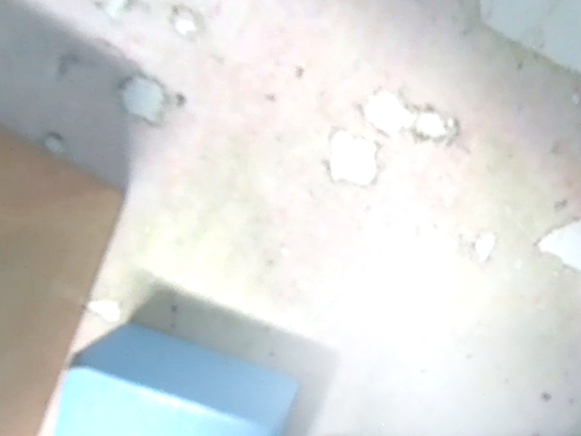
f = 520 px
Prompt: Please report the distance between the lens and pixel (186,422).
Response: Its depth is about 8.1 cm.

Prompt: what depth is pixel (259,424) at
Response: Somewhere near 7.9 cm.

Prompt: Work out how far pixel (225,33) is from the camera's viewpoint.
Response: The camera is 8.5 cm from pixel (225,33).

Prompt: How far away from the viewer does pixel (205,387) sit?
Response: Maybe 8.4 cm.

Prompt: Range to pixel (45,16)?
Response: Its depth is about 9.1 cm.

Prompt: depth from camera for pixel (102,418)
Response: About 8.4 cm from the camera.

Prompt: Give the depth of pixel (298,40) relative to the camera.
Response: Around 8.3 cm.

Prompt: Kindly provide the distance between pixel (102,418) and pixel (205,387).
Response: Roughly 1.4 cm.

